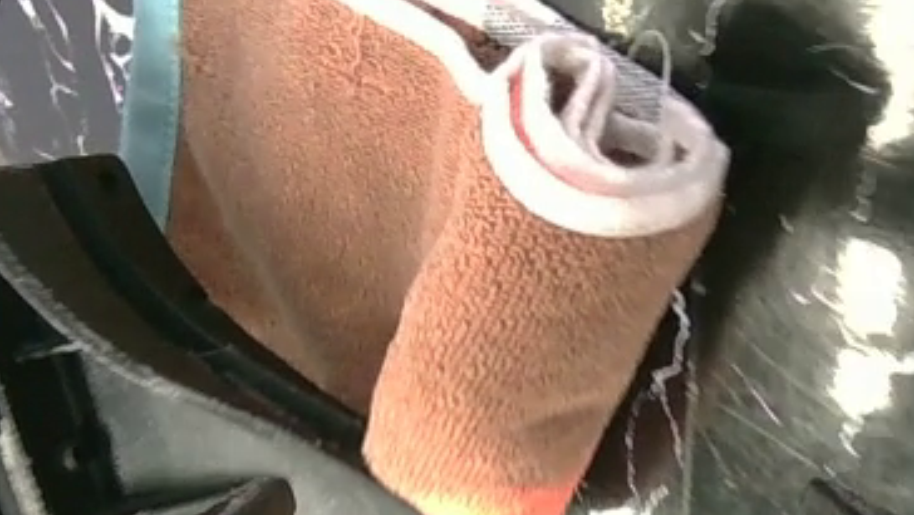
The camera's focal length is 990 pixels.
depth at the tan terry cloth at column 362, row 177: 0.22m
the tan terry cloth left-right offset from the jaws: 0.04m left
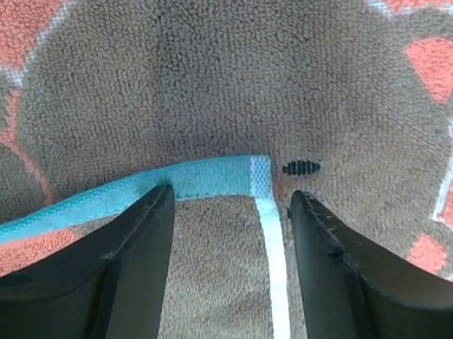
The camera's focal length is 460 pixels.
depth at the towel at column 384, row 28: 0.14m
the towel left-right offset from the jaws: 0.05m right
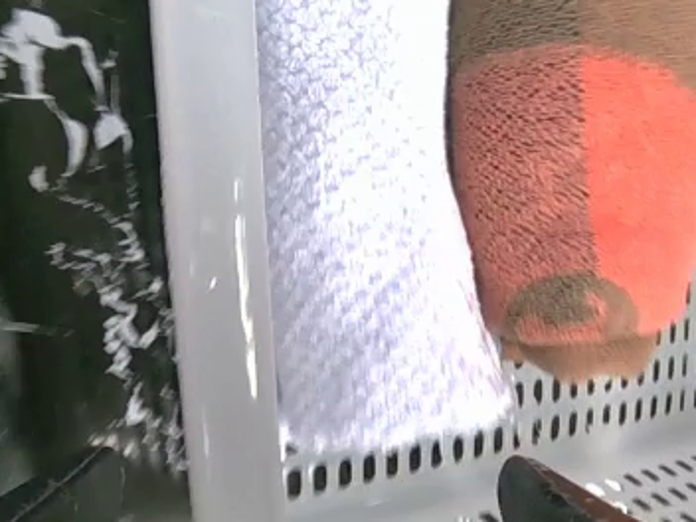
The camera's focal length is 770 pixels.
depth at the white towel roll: 0.19m
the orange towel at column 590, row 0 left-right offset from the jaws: 0.07m right
